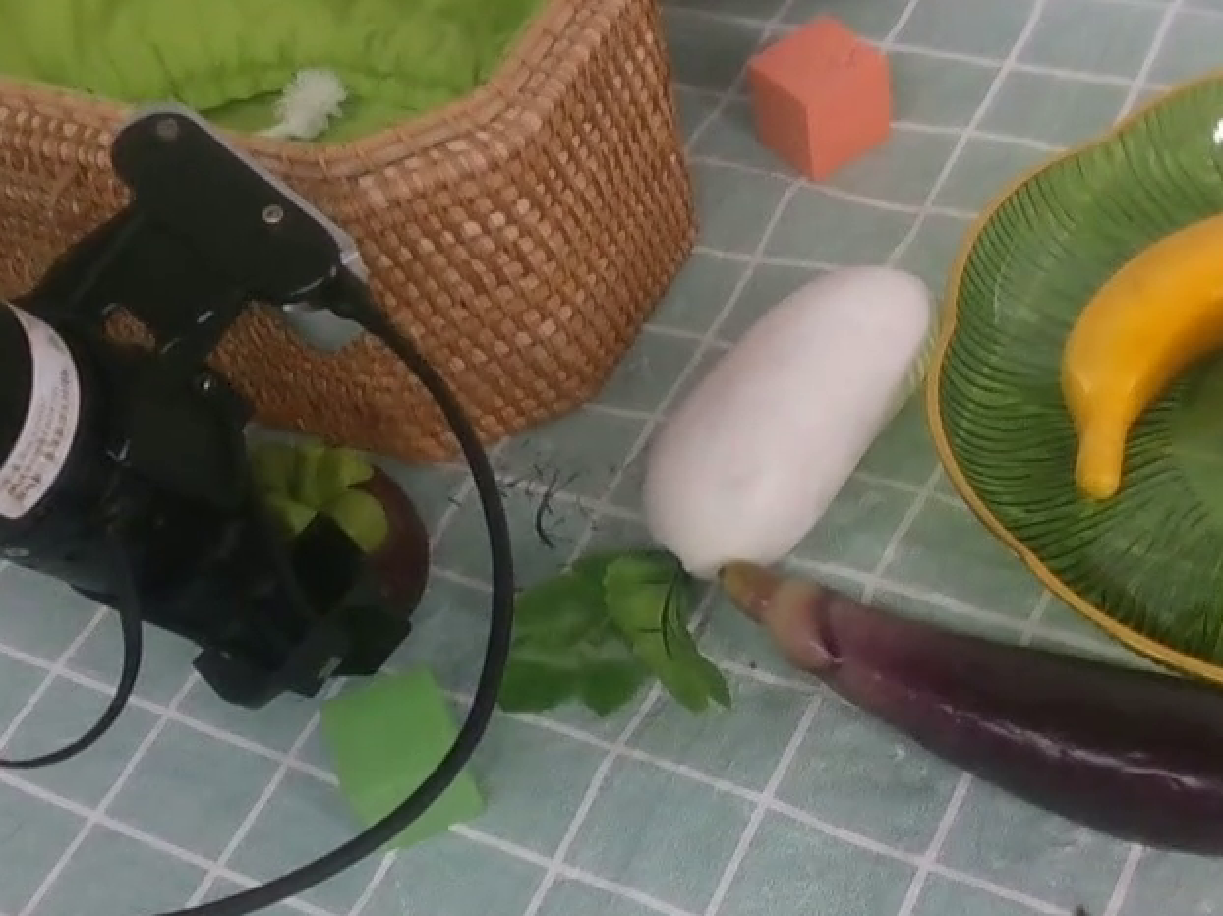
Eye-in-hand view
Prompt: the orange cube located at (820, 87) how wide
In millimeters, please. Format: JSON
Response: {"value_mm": 54}

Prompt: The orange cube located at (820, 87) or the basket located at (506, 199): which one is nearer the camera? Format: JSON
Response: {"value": "basket"}

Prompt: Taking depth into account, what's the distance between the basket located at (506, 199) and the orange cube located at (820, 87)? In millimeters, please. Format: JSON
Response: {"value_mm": 164}

